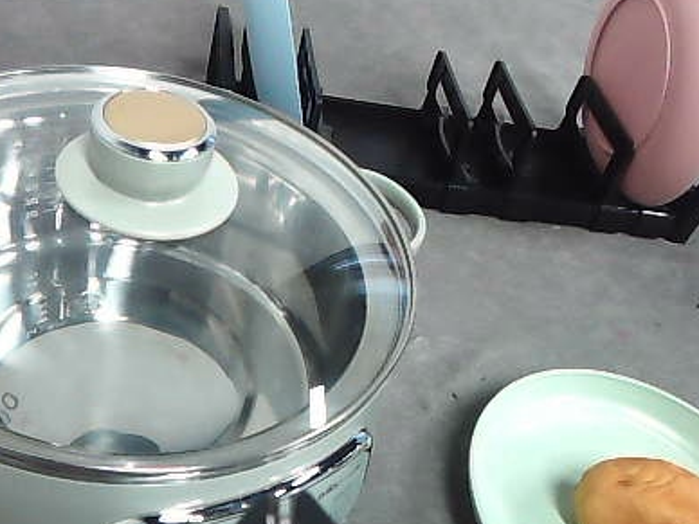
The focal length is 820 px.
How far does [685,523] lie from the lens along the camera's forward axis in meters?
0.417

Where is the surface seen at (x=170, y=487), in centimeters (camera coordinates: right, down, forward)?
(-5.9, 7.4, 26.2)

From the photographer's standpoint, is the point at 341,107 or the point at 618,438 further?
the point at 341,107

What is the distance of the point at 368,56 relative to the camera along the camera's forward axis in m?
0.835

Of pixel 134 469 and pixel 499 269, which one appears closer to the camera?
pixel 134 469

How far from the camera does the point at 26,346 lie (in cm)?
39.5

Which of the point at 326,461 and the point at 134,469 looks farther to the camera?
the point at 326,461

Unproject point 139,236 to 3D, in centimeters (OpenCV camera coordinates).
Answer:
(-7.8, -0.9, 30.0)

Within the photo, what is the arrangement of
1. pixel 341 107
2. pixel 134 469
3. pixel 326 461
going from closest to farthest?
pixel 134 469
pixel 326 461
pixel 341 107

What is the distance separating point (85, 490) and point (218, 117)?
23.0 centimetres

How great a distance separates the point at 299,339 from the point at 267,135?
11.1cm

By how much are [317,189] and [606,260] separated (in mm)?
332

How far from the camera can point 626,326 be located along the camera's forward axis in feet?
2.010

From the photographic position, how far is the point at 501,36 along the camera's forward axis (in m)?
0.954

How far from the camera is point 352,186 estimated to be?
416 mm

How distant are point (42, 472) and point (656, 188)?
0.543 m

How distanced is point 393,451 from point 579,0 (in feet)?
2.664

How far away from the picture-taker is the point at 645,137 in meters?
0.644

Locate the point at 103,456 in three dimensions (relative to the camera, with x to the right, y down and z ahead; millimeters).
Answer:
(-80, 63, 257)

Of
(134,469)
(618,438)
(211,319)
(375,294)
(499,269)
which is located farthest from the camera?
(499,269)

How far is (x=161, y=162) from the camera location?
0.298 metres

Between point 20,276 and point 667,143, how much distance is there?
1.536 feet

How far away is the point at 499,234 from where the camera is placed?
0.657m
